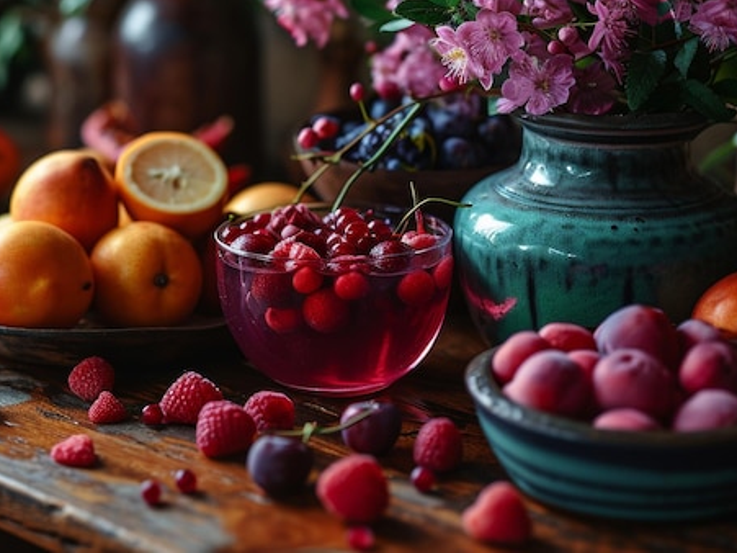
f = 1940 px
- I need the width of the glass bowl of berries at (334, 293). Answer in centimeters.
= 13.0
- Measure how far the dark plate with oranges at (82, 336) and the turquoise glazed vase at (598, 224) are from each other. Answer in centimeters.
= 31.2
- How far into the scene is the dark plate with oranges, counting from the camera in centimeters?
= 115.7
